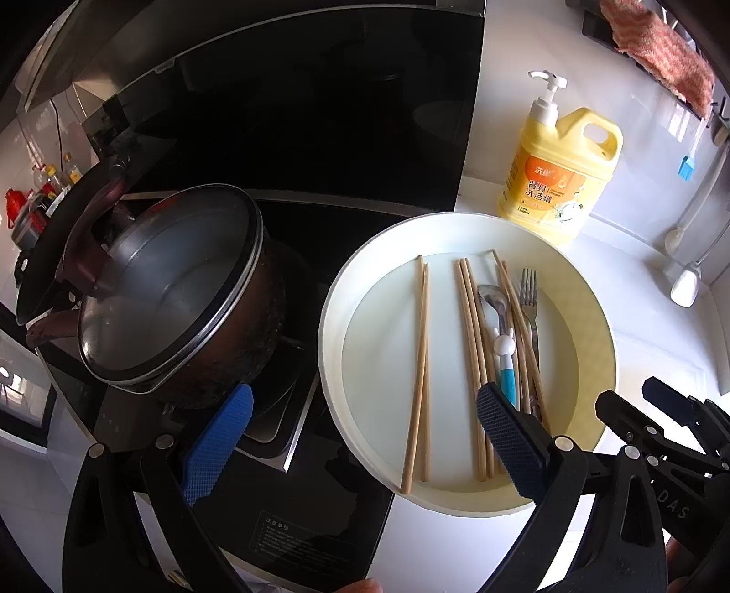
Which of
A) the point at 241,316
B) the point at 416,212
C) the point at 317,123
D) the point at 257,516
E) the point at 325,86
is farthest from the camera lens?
the point at 416,212

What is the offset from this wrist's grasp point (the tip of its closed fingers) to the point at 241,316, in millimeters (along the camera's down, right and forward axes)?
(-28, -76, 31)

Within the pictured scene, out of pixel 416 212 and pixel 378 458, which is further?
pixel 416 212

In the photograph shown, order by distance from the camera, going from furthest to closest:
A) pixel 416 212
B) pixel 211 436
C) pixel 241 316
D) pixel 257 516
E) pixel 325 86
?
1. pixel 416 212
2. pixel 325 86
3. pixel 257 516
4. pixel 241 316
5. pixel 211 436

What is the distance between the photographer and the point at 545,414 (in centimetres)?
21.1

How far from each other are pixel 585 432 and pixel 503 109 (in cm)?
39.3

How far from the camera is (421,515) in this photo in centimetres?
20.0

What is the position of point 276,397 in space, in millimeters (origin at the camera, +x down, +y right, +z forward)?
(77, -74, 219)

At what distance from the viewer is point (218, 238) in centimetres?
24.3

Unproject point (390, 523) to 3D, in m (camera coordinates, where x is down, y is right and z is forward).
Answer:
(0.198, 0.023, 0.198)

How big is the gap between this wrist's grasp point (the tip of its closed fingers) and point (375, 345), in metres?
0.133

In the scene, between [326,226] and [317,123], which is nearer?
[317,123]

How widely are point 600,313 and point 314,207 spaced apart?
40.2 centimetres

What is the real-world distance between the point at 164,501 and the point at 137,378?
0.112m

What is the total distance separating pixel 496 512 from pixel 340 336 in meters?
0.198

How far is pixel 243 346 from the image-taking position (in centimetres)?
17.6

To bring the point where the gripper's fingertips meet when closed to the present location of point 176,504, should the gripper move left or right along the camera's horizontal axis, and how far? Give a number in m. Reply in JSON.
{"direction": "left", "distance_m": 0.043}

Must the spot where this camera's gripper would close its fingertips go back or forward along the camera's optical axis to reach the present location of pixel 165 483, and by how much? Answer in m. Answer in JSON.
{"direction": "back", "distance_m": 0.085}

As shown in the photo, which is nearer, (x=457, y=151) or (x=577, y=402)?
(x=577, y=402)

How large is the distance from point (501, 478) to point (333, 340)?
196mm

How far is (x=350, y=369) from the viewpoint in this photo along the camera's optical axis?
252 mm

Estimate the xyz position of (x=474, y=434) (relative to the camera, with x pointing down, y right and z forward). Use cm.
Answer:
(11.3, 9.7, 21.5)

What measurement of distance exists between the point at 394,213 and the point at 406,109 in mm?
156

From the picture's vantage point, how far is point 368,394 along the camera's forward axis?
0.239m

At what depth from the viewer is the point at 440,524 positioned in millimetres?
193

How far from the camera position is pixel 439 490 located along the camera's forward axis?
7.44 inches

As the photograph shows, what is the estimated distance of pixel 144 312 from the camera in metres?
0.229
